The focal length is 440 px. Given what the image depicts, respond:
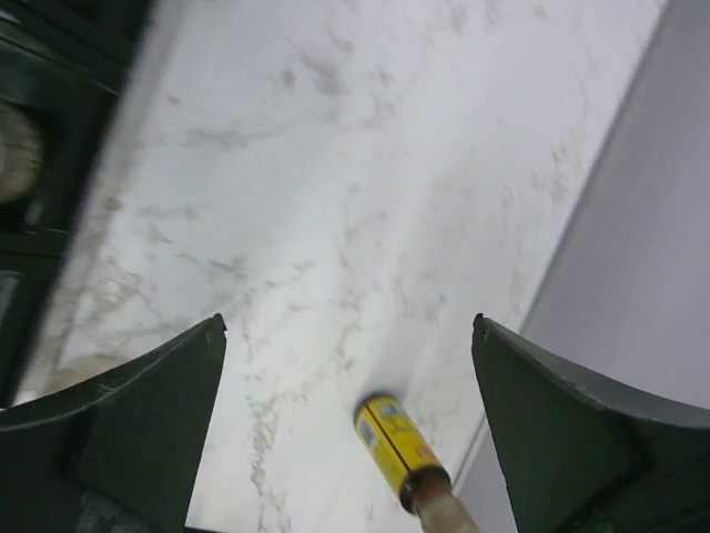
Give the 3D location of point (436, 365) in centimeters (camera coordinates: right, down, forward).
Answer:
(7.5, 8.8, 38.9)

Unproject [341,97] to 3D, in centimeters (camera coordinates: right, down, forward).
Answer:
(-0.9, -12.7, 32.3)

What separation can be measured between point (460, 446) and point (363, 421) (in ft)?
0.408

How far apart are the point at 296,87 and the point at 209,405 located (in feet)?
0.824

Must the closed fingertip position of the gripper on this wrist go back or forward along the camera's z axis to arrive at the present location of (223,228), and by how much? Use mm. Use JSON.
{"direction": "forward", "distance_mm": 169}

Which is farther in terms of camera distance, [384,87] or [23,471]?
[384,87]

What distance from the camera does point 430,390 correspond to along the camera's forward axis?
1.287 ft

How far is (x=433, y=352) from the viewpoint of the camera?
0.386 meters

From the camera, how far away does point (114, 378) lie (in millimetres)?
93

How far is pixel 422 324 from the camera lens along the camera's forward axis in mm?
377

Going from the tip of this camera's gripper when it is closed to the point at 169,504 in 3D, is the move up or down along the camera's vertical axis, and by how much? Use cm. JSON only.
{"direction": "down", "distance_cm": 3.6}

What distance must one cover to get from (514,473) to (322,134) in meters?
0.270

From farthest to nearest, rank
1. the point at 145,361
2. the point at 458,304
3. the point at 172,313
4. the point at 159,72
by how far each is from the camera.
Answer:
the point at 458,304 → the point at 172,313 → the point at 159,72 → the point at 145,361

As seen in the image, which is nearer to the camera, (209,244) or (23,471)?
(23,471)

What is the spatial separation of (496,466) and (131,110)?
1.512 feet

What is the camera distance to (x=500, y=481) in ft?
1.433

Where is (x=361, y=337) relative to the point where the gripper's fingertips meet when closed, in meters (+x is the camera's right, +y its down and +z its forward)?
(0.009, 0.037, 0.215)

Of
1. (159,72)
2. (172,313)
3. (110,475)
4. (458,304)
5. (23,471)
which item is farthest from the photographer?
(458,304)

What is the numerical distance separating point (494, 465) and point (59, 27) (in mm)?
501

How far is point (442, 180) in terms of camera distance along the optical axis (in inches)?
14.10

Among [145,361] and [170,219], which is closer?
[145,361]

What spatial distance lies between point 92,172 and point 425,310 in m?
0.267

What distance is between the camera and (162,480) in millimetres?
99

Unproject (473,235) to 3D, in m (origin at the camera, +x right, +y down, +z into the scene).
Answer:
(0.104, -0.027, 0.375)

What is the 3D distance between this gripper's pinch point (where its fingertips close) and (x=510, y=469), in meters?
0.065

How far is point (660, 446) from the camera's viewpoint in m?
0.058

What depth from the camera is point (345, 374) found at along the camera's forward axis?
1.202ft
